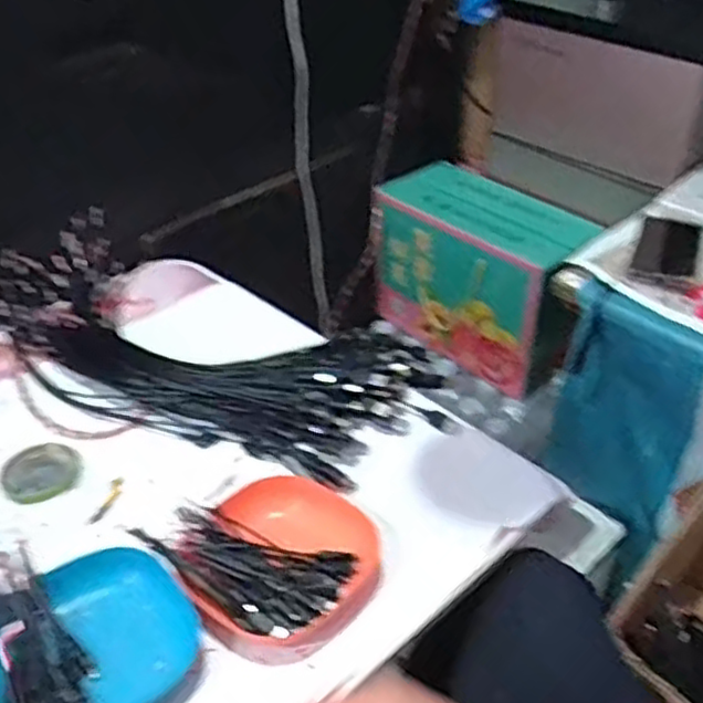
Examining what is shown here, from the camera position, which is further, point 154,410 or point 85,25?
point 85,25

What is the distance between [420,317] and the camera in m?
1.28

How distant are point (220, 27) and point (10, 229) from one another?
36.6 cm

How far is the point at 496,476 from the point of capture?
67.2cm

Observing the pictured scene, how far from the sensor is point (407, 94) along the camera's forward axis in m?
1.19

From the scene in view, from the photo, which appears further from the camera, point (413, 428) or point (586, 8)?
point (586, 8)

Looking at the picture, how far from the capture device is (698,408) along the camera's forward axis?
2.753 ft

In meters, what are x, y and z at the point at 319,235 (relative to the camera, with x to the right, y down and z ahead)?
(-0.045, -0.169, 1.172)

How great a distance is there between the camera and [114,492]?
0.67 meters

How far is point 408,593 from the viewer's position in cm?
58.0

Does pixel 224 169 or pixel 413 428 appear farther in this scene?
pixel 224 169

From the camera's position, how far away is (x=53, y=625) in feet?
1.78

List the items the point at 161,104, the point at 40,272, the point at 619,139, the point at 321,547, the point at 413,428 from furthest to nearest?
1. the point at 619,139
2. the point at 161,104
3. the point at 40,272
4. the point at 413,428
5. the point at 321,547

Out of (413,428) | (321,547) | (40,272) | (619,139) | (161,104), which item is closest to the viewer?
(321,547)

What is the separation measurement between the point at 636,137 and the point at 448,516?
73.9cm

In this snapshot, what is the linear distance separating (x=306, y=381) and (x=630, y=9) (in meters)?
0.81

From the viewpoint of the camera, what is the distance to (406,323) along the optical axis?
1.31 meters

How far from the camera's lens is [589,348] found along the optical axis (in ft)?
2.94

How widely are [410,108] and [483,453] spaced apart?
0.68m

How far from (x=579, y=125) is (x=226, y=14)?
0.55 metres

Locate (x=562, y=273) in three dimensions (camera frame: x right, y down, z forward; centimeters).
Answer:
(24.6, -9.0, 90.6)

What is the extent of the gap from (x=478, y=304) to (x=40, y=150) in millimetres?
620

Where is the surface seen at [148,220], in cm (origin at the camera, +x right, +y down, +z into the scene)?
(-26.6, -17.0, 105.4)
